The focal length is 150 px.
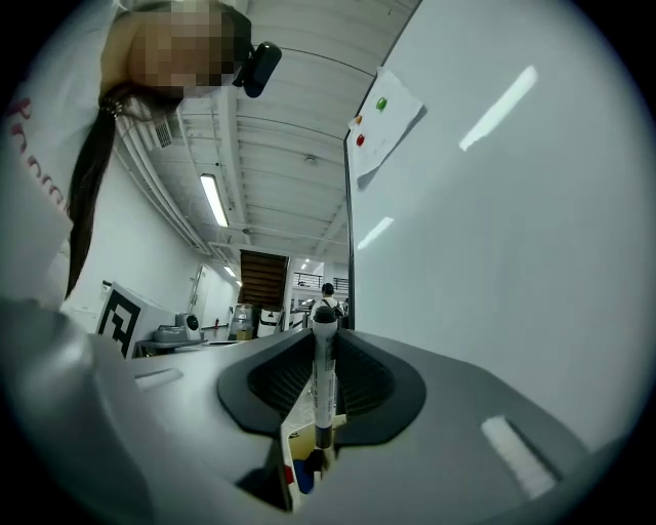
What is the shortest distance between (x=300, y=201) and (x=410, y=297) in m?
2.45

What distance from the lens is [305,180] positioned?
197.2 centimetres

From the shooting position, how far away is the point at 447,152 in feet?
0.36

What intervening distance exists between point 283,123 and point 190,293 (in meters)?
4.28

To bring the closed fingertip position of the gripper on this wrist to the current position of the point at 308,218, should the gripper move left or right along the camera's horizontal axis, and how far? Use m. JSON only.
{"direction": "left", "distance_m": 0.374}

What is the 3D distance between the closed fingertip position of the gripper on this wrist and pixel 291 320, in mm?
3670

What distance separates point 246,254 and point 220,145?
278.9 cm

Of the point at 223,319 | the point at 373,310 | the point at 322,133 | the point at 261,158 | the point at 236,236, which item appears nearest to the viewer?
the point at 373,310

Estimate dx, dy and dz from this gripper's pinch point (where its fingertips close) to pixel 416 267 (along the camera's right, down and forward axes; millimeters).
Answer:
(96, -45, 37)

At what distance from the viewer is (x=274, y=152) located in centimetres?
154.3

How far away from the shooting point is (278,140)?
141.2 cm

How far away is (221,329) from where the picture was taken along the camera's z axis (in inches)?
171.43

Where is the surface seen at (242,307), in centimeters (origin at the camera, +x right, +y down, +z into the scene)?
(-227.2, 127.3, 366.2)

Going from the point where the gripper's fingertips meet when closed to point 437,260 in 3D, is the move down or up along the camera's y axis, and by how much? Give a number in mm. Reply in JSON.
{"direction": "up", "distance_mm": 51}

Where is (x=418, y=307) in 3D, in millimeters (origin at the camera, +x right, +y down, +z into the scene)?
(86, 46, 133)

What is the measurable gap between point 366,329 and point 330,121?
5.835ft

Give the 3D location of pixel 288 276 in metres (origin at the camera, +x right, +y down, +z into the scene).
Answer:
(-0.961, 0.420, 3.604)

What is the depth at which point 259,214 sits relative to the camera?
8.672 feet

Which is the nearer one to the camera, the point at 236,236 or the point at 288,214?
the point at 288,214

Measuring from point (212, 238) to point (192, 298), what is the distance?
1.77m

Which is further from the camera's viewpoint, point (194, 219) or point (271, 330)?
point (271, 330)

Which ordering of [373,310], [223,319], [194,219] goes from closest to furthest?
[373,310] < [194,219] < [223,319]

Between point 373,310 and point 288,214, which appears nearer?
point 373,310

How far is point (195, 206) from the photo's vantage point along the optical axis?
86.96 inches

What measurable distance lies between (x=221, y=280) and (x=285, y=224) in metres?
3.45

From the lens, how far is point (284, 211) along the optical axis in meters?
2.59

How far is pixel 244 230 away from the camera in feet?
7.85
